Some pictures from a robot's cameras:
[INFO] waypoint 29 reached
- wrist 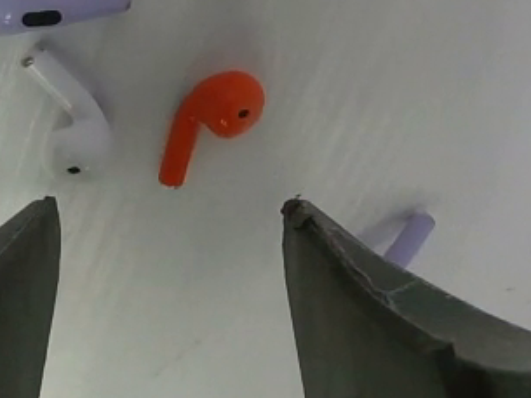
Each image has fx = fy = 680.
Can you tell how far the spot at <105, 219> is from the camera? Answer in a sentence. The spot at <105, 219> lies at roughly 16.3 centimeters from the camera.
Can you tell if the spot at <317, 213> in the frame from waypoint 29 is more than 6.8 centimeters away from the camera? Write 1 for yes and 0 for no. 1
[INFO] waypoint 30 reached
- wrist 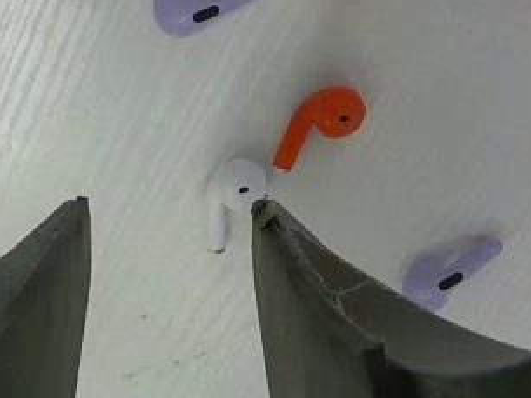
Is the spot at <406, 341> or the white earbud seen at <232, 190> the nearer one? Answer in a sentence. Comparing the spot at <406, 341> and the white earbud seen at <232, 190>, the smaller distance from the camera belongs to the spot at <406, 341>.
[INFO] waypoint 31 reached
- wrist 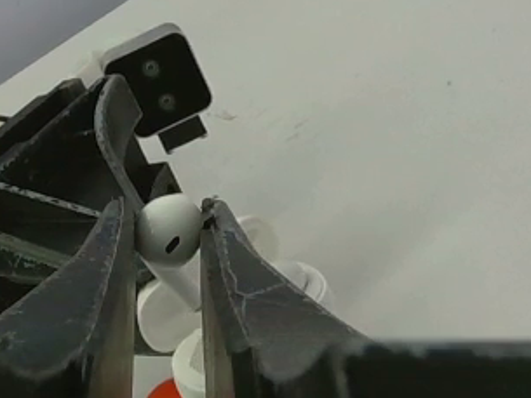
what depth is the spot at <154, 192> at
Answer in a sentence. The image puts the spot at <154, 192> at a depth of 26.8 centimeters.
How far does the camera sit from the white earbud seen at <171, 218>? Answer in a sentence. In this image, the depth of the white earbud seen at <171, 218> is roughly 13.6 centimeters.
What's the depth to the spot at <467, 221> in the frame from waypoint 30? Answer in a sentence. The spot at <467, 221> in the frame from waypoint 30 has a depth from the camera of 21.9 centimeters.
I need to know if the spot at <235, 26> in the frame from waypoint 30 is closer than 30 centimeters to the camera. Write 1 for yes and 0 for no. 1
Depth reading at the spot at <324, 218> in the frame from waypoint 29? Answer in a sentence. The depth of the spot at <324, 218> in the frame from waypoint 29 is 13.2 centimeters.
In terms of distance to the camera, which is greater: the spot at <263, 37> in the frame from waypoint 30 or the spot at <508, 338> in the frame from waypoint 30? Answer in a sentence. Comparing the spot at <263, 37> in the frame from waypoint 30 with the spot at <508, 338> in the frame from waypoint 30, the object at greater depth is the spot at <508, 338> in the frame from waypoint 30.
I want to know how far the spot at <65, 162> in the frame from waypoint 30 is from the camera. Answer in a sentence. The estimated depth of the spot at <65, 162> in the frame from waypoint 30 from the camera is 21.3 centimeters.
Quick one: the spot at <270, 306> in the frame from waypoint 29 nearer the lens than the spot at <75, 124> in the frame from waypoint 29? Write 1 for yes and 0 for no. 0
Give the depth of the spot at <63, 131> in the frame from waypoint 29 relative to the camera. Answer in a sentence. Measured from the camera, the spot at <63, 131> in the frame from waypoint 29 is 15.0 centimeters away.
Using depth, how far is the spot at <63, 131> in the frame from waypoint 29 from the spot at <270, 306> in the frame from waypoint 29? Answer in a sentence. The distance of the spot at <63, 131> in the frame from waypoint 29 from the spot at <270, 306> in the frame from waypoint 29 is about 7.5 centimeters.
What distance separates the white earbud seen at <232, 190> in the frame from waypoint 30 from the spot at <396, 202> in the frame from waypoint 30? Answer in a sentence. The real-world distance between the white earbud seen at <232, 190> in the frame from waypoint 30 and the spot at <396, 202> in the frame from waypoint 30 is approximately 5.1 centimeters.
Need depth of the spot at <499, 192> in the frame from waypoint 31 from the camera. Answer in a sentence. The spot at <499, 192> in the frame from waypoint 31 sits 43.6 centimeters from the camera.
